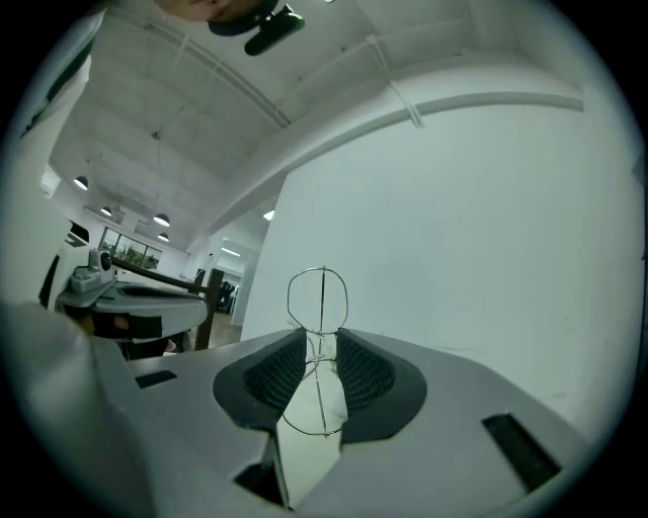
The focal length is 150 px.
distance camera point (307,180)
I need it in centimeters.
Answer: 96.6
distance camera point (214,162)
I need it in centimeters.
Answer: 270.3
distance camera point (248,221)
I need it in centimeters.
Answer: 419.1
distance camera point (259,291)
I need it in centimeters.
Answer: 86.8
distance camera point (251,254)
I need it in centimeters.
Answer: 439.1
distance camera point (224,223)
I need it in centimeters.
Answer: 245.0
